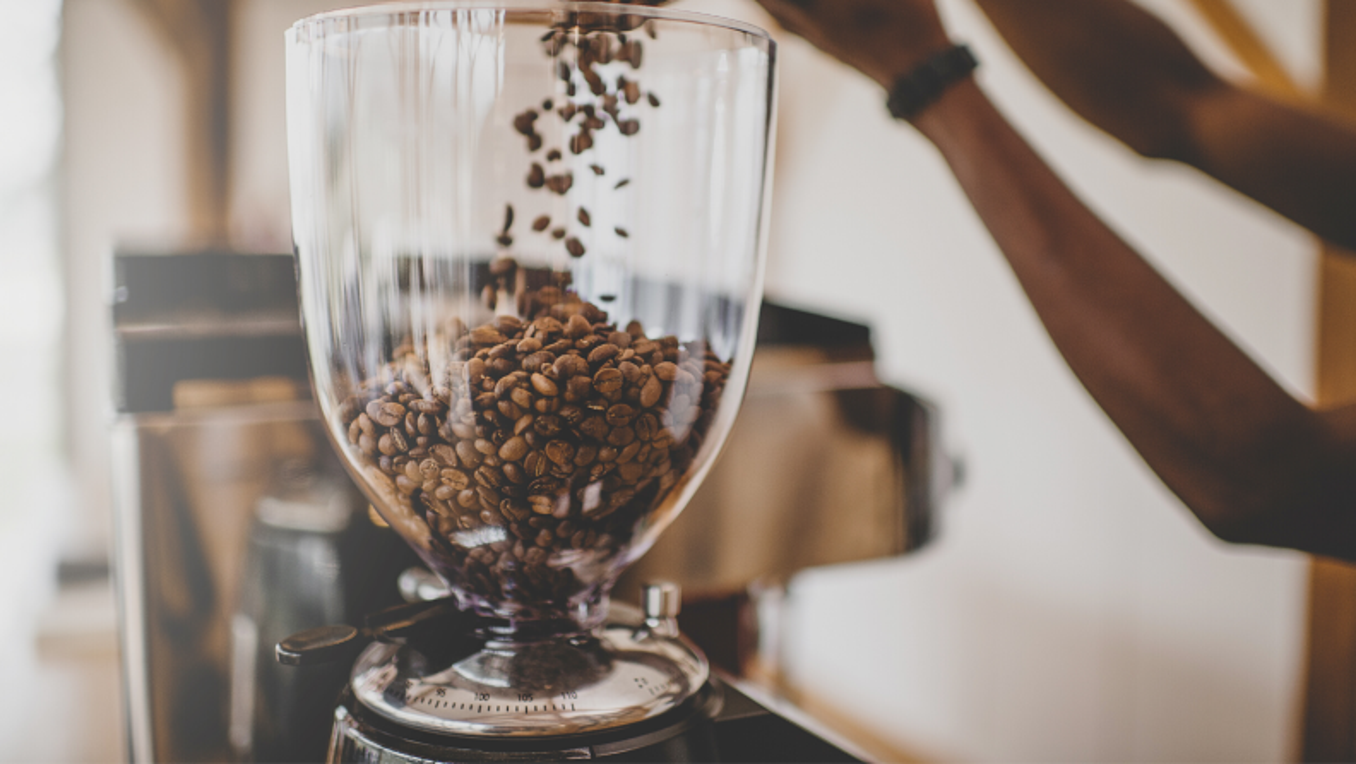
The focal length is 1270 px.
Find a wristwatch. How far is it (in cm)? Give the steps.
Pixel: (930, 81)
Edge pixels: (891, 110), (969, 52)
Span in pixels = sqrt((969 - 891)^2 + (110 - 52)^2) = 97 px
Real span ≈ 6.3 cm
Distance from the camera = focal length * real span / span in pixels = 1270 * 6.3 / 97 = 82.5 cm
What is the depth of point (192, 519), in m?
0.801
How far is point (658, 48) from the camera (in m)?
0.616
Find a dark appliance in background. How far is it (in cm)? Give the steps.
Pixel: (298, 513)
Edge pixels: (120, 519), (935, 506)
Span in pixels = sqrt((935 - 120)^2 + (519 - 506)^2) = 815 px
Real span ≈ 54.1 cm
Distance from the camera = focal length * real span / span in pixels = 1270 * 54.1 / 815 = 84.3 cm
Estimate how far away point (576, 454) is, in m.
0.591
